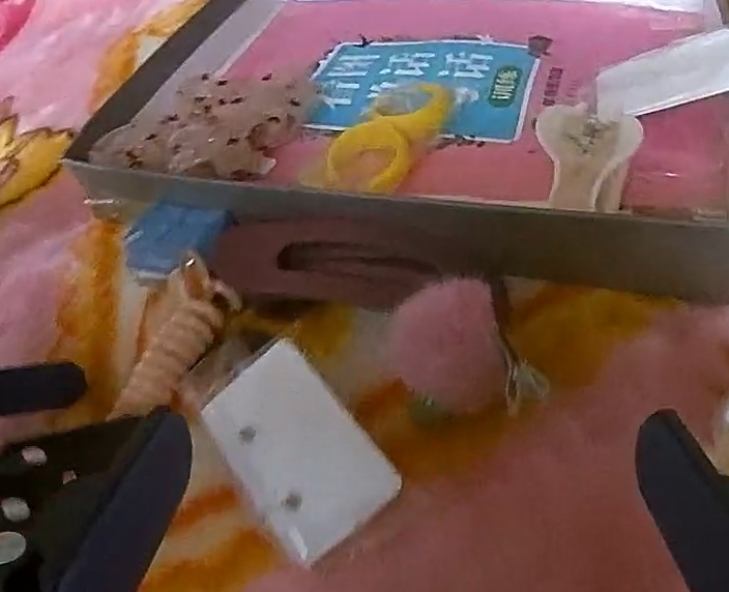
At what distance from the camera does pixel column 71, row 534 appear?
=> 7.7 cm
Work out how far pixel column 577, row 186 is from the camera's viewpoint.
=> 21.1 cm
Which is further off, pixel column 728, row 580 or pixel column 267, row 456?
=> pixel column 267, row 456
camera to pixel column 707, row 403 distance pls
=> 18.0 cm
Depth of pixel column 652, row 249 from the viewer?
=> 19.7 cm
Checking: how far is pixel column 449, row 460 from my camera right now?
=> 18.7 cm
